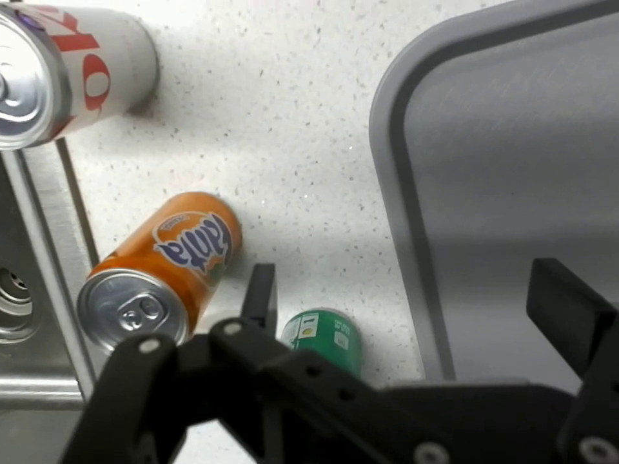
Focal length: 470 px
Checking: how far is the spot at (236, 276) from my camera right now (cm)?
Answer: Roughly 33.0 cm.
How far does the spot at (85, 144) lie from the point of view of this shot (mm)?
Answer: Approximately 301 mm.
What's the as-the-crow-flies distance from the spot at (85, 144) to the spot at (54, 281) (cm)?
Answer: approx 11.2 cm
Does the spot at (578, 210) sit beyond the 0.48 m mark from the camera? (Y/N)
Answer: N
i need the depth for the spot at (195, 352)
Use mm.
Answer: The camera is 113 mm from the spot at (195, 352).
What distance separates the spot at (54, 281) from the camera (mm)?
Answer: The depth is 347 mm.
